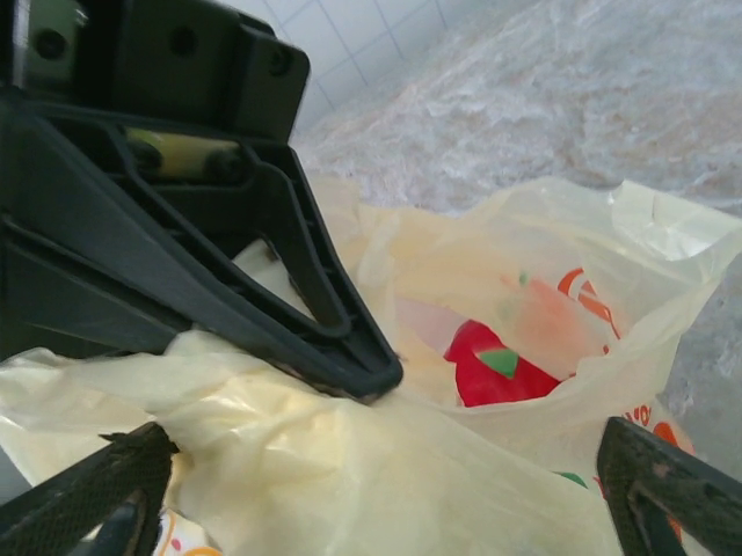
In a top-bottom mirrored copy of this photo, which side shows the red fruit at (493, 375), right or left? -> right
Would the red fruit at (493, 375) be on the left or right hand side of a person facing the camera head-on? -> left
